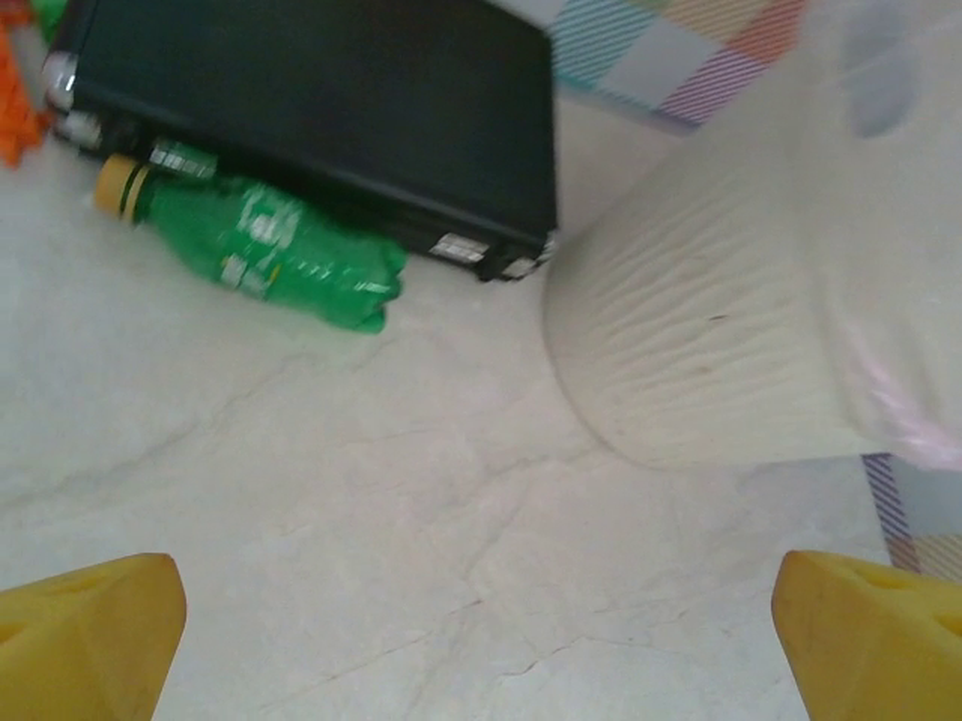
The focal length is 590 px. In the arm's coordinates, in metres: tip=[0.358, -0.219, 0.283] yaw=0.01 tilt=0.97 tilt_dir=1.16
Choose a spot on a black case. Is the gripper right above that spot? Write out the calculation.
Black case: at (402, 116)
Spot straight below the gripper: (218, 604)
Error right in the image ≈ 0.053 m
Error up in the image ≈ 0.277 m
Image right, in the arm's axes = (cos(yaw), sin(yaw)) = (cos(0.01), sin(0.01)) = (1.000, 0.010)
Image up, in the arm's axes = (-sin(yaw), cos(yaw)) = (-0.010, 1.000)
Move = error right × image right + error up × image up = 0.053 × (1.000, 0.010) + 0.277 × (-0.010, 1.000) = (0.050, 0.278) m
Goal = tip + move = (0.358, -0.219) + (0.050, 0.278) = (0.408, 0.059) m
Distance to move = √(0.050² + 0.278²) = 0.282 m
Lined up (within 0.02 m)? 0.282 ≥ 0.02, so no
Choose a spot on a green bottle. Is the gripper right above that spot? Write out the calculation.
Green bottle: at (238, 232)
Spot straight below the gripper: (218, 604)
Error right in the image ≈ -0.026 m (measured parallel to the ground, though from here the point appears right of the landing spot)
Error up in the image ≈ 0.174 m
Image right, in the arm's axes = (cos(yaw), sin(yaw)) = (cos(0.01), sin(0.01)) = (1.000, 0.010)
Image up, in the arm's axes = (-sin(yaw), cos(yaw)) = (-0.010, 1.000)
Move = error right × image right + error up × image up = -0.026 × (1.000, 0.010) + 0.174 × (-0.010, 1.000) = (-0.028, 0.174) m
Goal = tip + move = (0.358, -0.219) + (-0.028, 0.174) = (0.330, -0.045) m
Distance to move = √((-0.028)² + 0.174²) = 0.176 m
Lined up (within 0.02 m)? 0.176 ≥ 0.02, so no
